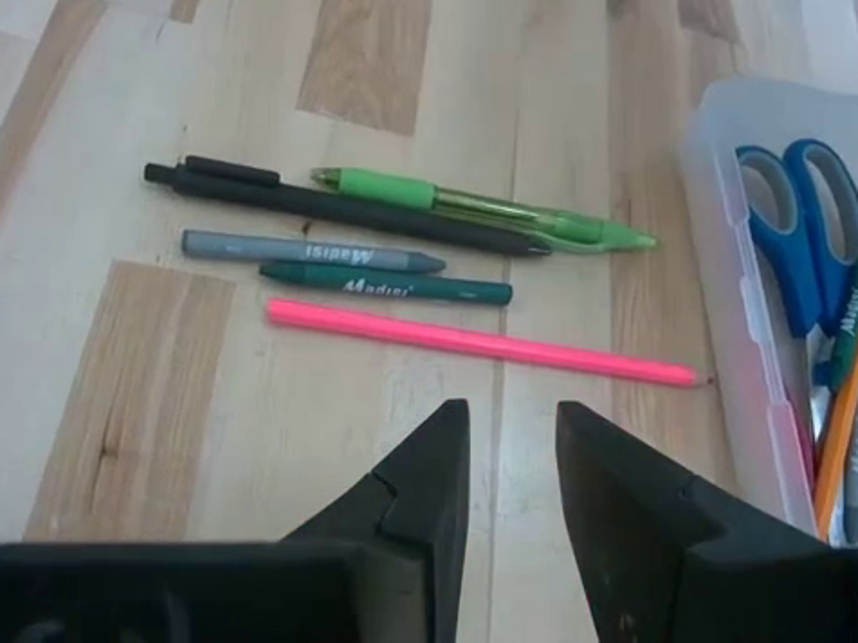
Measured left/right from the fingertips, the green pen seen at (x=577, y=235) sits 37 millimeters right.
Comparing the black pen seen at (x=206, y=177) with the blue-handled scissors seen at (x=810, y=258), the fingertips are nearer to the black pen.
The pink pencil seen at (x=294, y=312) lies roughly 108 millimeters from the fingertips.
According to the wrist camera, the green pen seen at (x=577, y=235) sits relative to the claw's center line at 6 millimeters up.
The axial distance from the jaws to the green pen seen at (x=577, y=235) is 138 millimeters.
